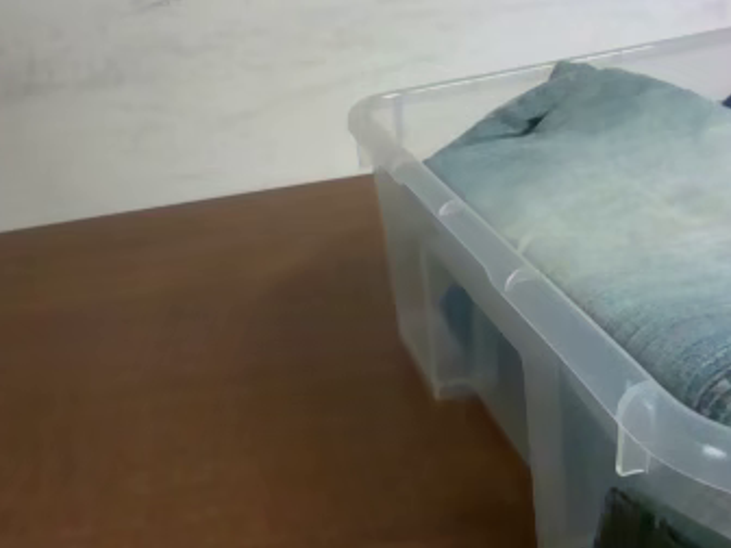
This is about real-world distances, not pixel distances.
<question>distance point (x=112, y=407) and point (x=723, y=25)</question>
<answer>roughly 22.6 inches</answer>
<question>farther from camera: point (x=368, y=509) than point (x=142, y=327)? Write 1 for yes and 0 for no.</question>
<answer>0</answer>
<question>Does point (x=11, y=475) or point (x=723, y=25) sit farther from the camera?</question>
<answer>point (x=723, y=25)</answer>
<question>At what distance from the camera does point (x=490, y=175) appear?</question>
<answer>roughly 12.4 inches</answer>
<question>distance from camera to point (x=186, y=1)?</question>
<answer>roughly 21.0 inches</answer>
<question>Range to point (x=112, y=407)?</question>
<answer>roughly 14.9 inches</answer>
